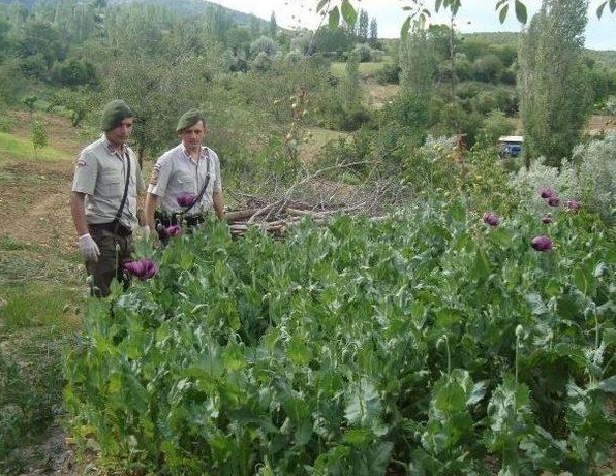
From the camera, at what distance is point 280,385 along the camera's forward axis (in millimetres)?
2811

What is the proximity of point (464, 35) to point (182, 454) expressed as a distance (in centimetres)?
251

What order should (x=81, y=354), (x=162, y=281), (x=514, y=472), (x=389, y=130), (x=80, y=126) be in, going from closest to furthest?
(x=514, y=472)
(x=81, y=354)
(x=162, y=281)
(x=389, y=130)
(x=80, y=126)

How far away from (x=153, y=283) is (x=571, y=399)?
2.46 m

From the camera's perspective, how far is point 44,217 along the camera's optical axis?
13584 millimetres

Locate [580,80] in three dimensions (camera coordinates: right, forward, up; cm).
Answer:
(1512, 3922, 878)

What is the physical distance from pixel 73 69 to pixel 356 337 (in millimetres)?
56122

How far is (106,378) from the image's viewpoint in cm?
341

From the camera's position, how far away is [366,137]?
1866cm

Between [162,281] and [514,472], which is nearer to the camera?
[514,472]

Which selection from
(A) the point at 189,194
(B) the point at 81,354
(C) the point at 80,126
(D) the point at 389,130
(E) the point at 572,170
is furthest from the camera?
(C) the point at 80,126

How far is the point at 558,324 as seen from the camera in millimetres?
3876

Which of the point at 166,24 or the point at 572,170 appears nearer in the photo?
the point at 572,170

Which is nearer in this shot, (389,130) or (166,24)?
(389,130)

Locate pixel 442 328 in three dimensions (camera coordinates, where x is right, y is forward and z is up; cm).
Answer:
(66, 345, -44)

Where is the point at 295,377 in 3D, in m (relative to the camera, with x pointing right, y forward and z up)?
(-0.06, 3.02, -0.59)

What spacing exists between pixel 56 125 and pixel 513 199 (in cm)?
3206

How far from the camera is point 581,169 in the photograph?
11524 mm

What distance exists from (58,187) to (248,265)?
1428 cm

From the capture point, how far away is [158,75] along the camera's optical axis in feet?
58.3

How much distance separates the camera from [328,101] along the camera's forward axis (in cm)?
2956

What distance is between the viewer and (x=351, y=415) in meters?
2.66

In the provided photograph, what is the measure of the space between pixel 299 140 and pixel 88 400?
26.9 ft
